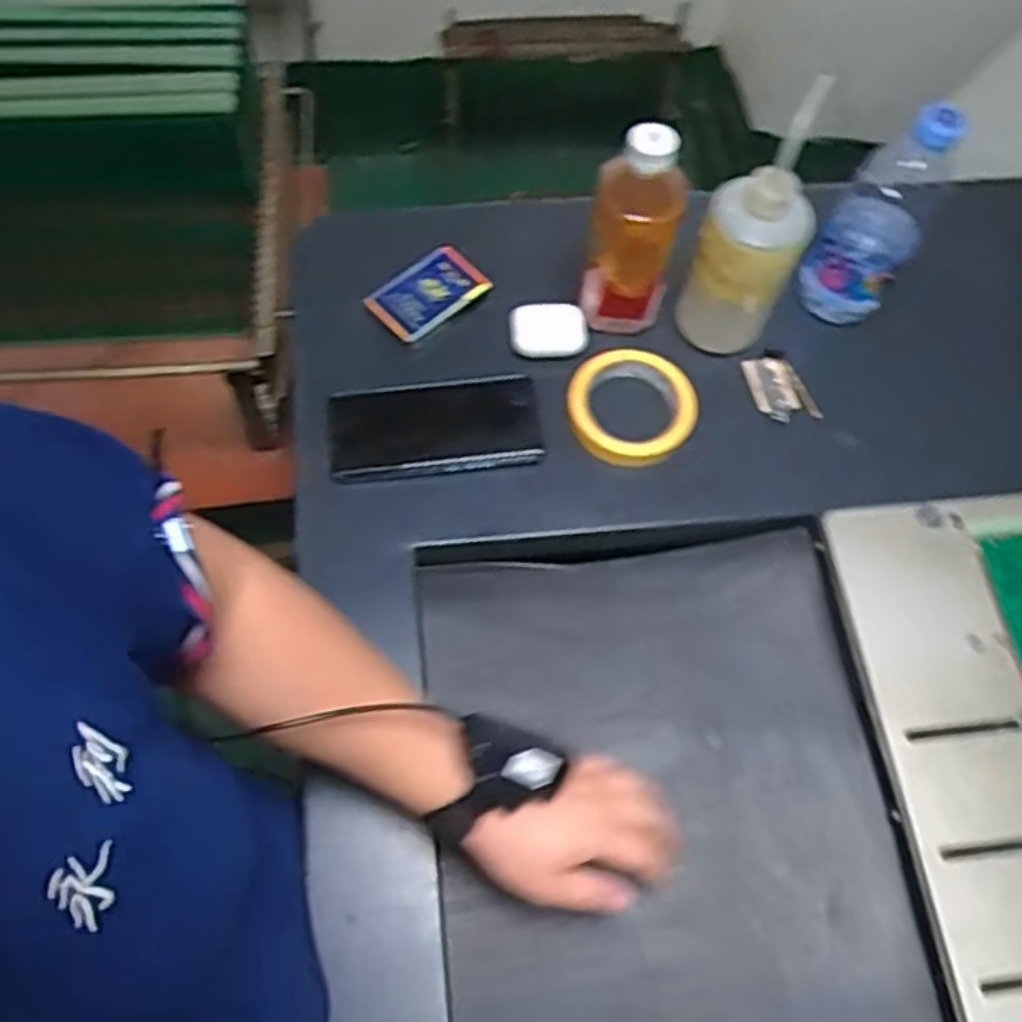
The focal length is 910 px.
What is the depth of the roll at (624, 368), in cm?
73.2
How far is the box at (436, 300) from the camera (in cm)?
75.8
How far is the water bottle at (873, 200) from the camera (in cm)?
72.2
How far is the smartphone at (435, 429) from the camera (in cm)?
71.8
